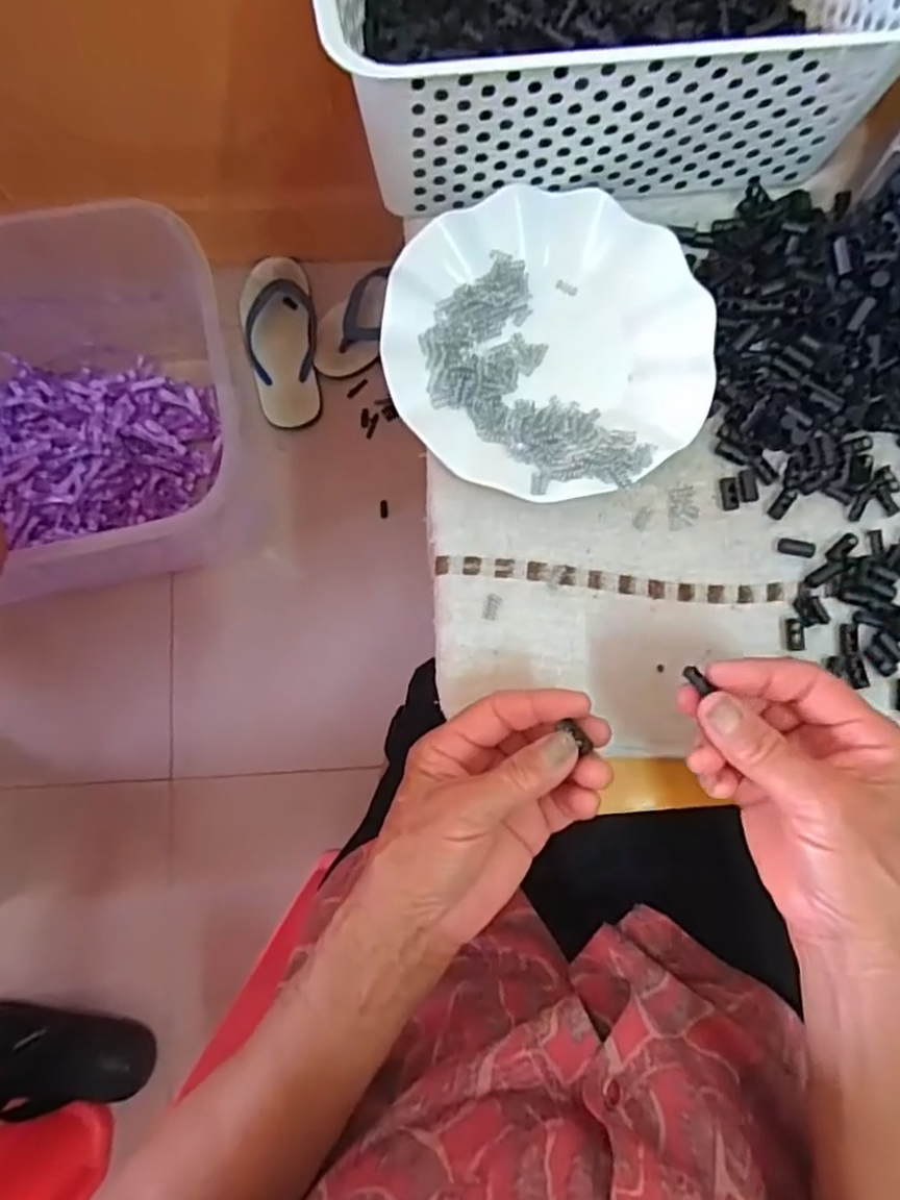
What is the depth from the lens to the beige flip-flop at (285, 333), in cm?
92.3
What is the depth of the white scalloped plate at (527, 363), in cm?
40.0
